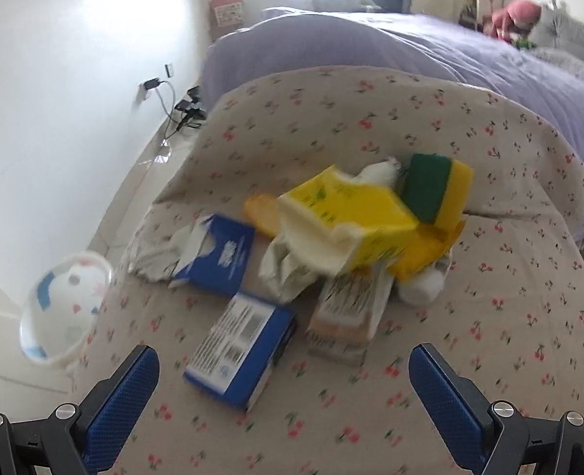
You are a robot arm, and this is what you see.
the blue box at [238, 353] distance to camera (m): 0.214
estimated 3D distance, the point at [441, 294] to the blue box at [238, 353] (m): 0.191
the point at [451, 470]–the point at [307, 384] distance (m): 0.138
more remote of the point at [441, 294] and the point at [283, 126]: point at [283, 126]
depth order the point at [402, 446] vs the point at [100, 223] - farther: point at [100, 223]
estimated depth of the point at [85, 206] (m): 0.754
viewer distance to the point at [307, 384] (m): 0.214
